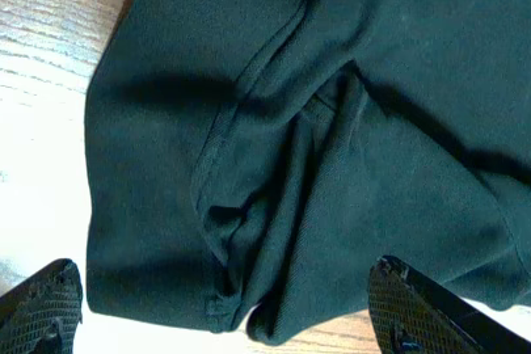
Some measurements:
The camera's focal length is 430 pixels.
**Question:** Lateral offset direction of the black fabric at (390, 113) relative to the TCP: left or right?
**Answer:** The answer is right.

